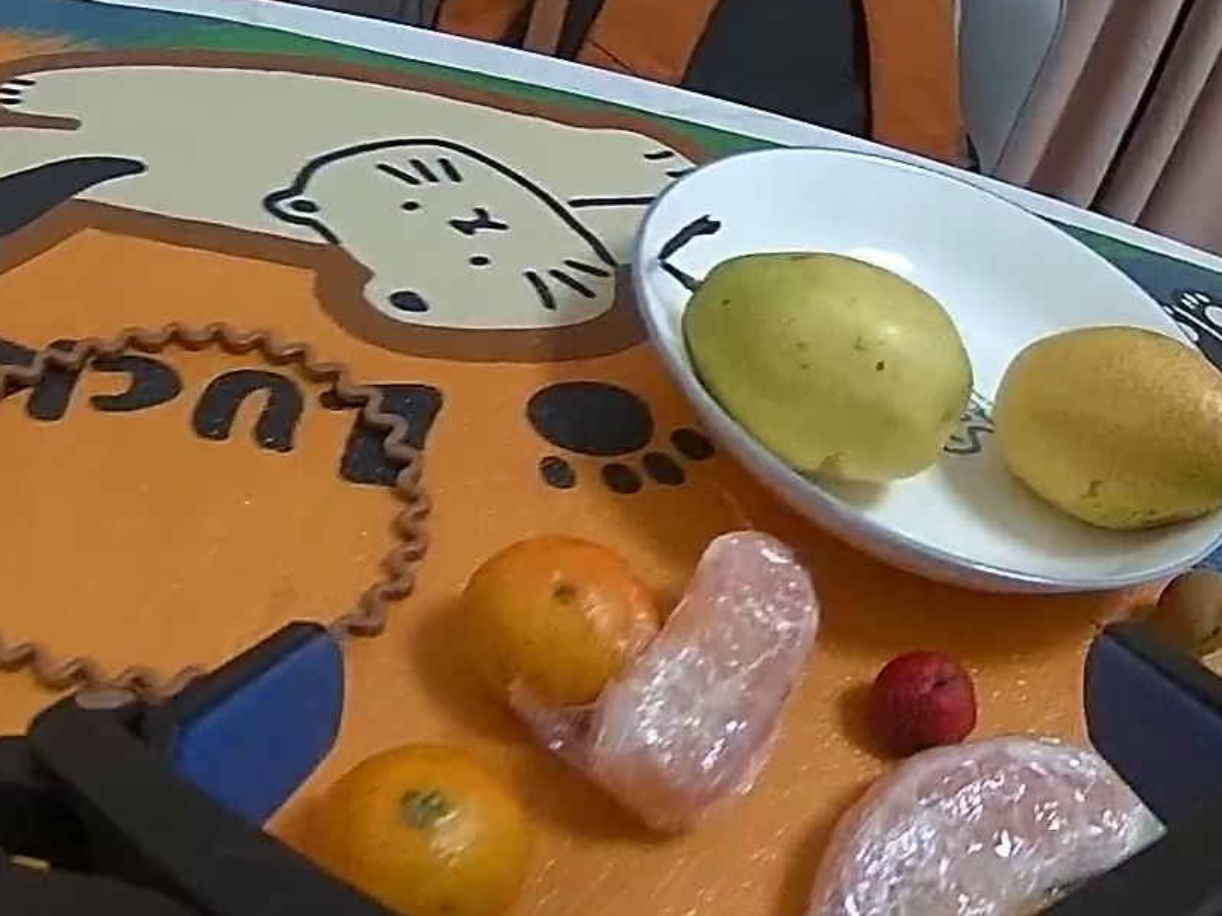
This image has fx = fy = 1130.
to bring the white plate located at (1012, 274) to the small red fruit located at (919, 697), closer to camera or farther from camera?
Closer.
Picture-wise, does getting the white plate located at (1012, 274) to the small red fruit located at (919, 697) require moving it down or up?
Down.
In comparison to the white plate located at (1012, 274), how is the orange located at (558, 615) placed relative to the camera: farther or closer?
Closer.
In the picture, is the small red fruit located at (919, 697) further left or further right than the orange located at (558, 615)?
Right.
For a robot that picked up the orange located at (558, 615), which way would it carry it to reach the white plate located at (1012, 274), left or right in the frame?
Right.
